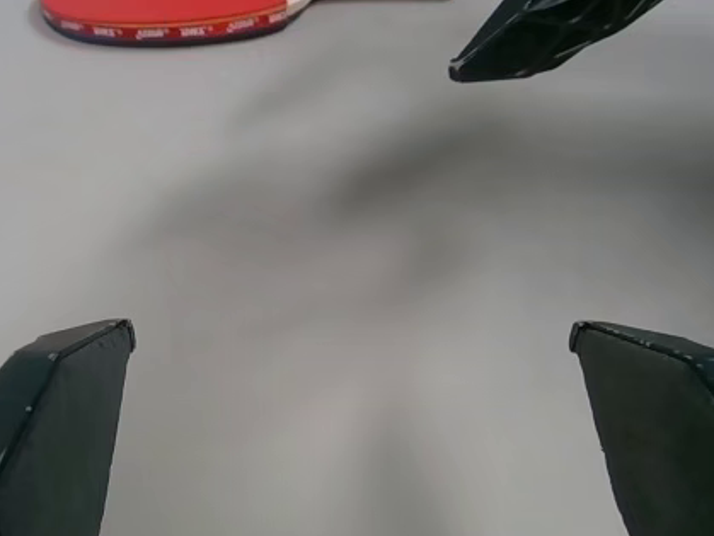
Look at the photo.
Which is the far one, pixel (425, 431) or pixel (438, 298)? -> Pixel (438, 298) is further away.
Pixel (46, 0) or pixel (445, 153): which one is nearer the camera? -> Pixel (445, 153), by the look of it.
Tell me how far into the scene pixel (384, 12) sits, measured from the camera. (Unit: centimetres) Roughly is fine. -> Around 38 centimetres.
